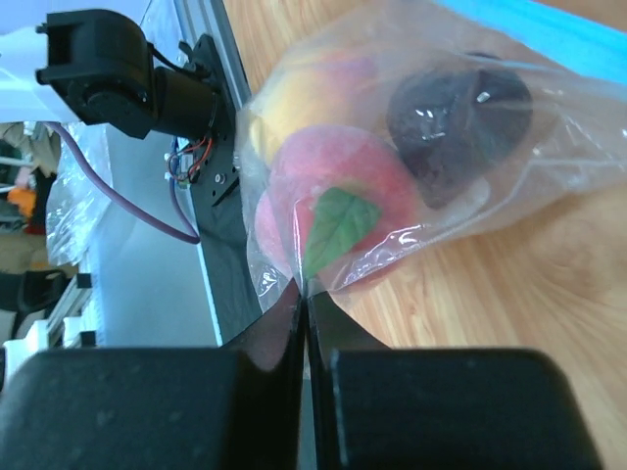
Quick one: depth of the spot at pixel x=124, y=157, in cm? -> Approx. 62 centimetres.
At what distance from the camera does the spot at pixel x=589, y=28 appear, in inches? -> Approx. 7 inches.
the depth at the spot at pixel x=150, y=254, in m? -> Approx. 0.51 metres.
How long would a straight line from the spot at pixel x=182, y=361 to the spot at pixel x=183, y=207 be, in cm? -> Approx. 44 centimetres.
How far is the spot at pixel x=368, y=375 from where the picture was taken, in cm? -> Approx. 3 centimetres.
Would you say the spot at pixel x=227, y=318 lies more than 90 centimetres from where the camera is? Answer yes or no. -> No.
